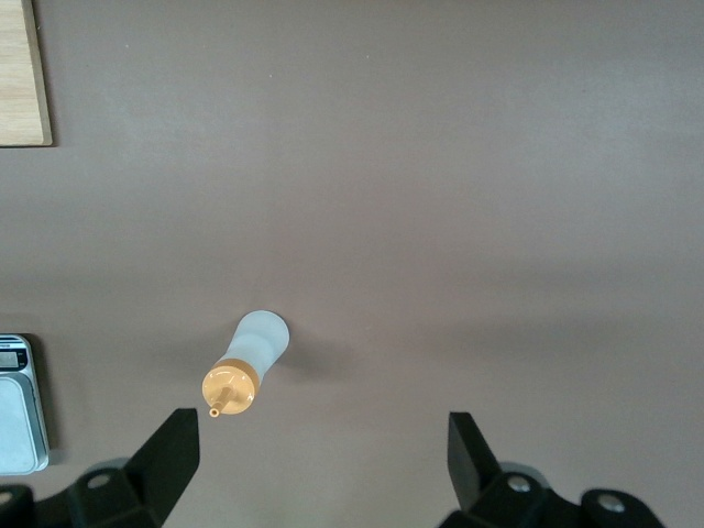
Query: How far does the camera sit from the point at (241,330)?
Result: 20.7 inches
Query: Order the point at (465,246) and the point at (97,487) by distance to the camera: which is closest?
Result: the point at (97,487)
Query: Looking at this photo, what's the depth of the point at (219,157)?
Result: 20.9 inches
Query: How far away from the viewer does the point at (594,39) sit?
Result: 19.6 inches
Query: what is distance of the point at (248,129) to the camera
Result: 20.6 inches
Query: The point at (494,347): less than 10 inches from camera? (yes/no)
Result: no
